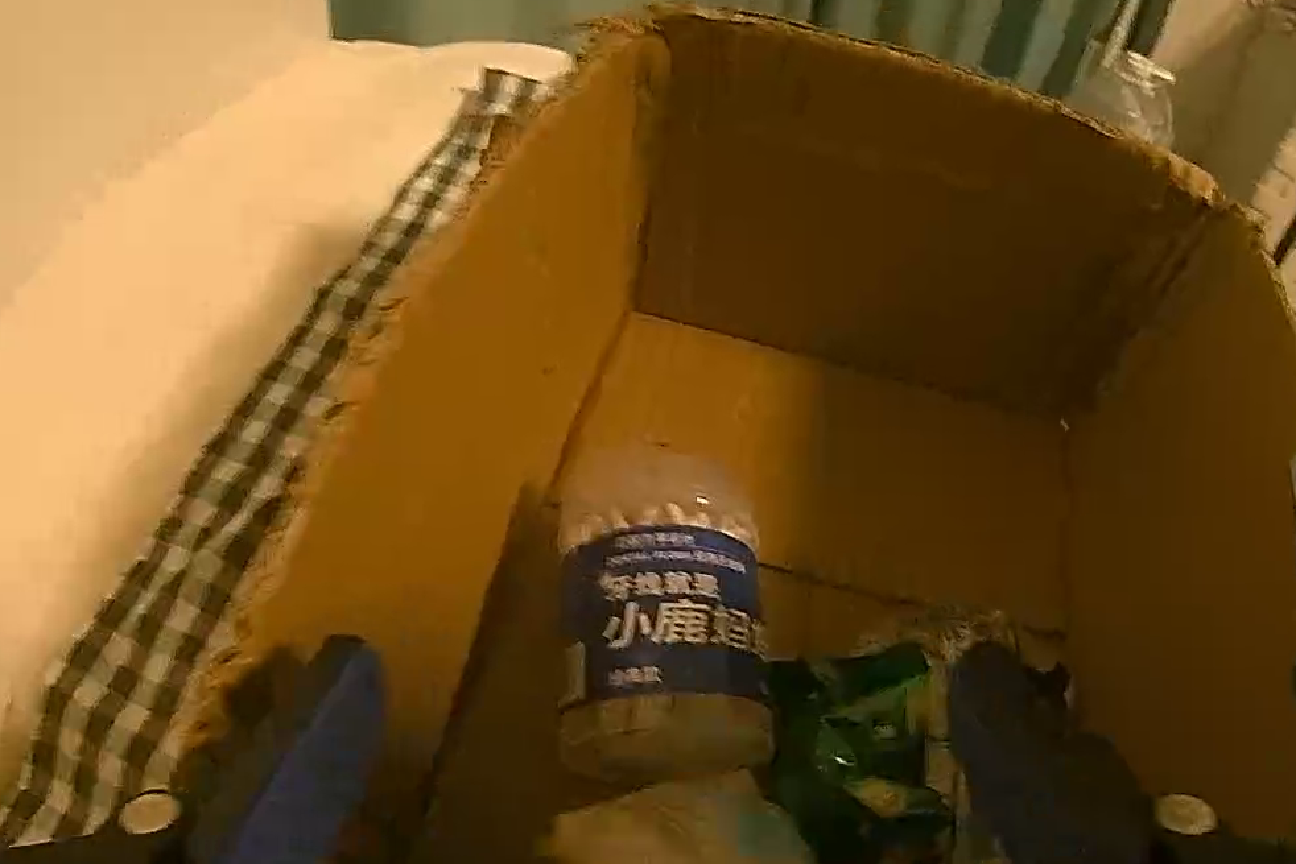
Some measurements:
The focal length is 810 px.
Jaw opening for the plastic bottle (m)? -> 0.053
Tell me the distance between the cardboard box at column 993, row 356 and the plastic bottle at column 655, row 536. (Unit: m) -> 0.172
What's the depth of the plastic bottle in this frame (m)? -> 0.219
